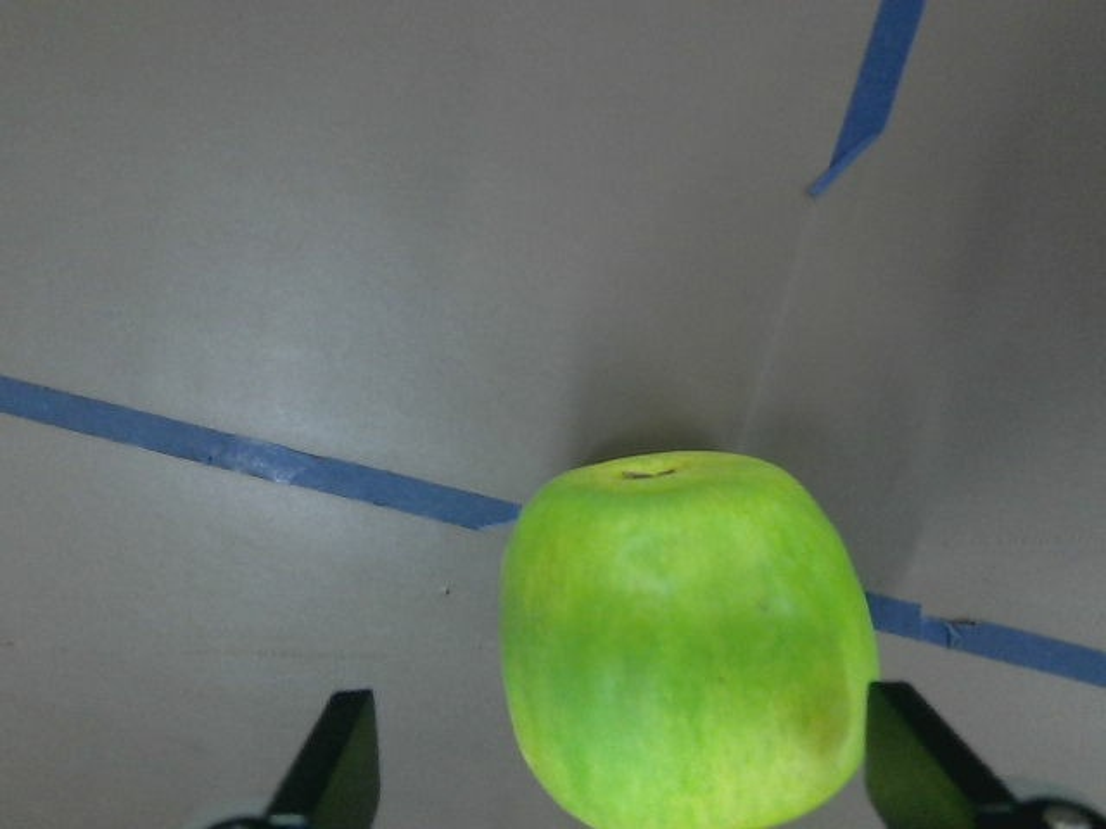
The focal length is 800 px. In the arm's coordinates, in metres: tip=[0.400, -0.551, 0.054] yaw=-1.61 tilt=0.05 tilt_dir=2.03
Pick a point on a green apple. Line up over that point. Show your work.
Green apple: at (688, 639)
Going straight down, the gripper lands at: (615, 703)
Error right in the image ≈ 0.013 m
Error up in the image ≈ 0.020 m
Image right, in the arm's axes = (cos(yaw), sin(yaw)) = (cos(-1.61), sin(-1.61)) = (-0.039, -0.999)
Image up, in the arm's axes = (-sin(yaw), cos(yaw)) = (0.999, -0.039)
Move = error right × image right + error up × image up = 0.013 × (-0.039, -0.999) + 0.020 × (0.999, -0.039) = (0.019, -0.014) m
New position = tip + move = (0.400, -0.551) + (0.019, -0.014) = (0.419, -0.565) m
Distance to move = √(0.019² + (-0.014)²) = 0.024 m
Lined up before the move (within 0.02 m)? 0.024 ≥ 0.02, so no
